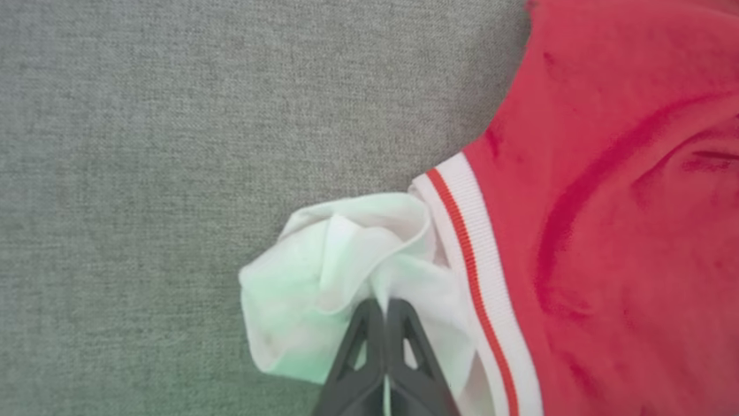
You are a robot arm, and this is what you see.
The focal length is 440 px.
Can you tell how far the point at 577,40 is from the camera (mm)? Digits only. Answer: 162
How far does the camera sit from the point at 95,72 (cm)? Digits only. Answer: 13.0
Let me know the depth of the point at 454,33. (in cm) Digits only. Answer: 16.1
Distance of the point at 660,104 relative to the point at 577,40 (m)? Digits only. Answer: 0.043
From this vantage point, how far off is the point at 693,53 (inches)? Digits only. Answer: 6.6
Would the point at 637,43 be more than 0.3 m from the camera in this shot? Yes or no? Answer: no
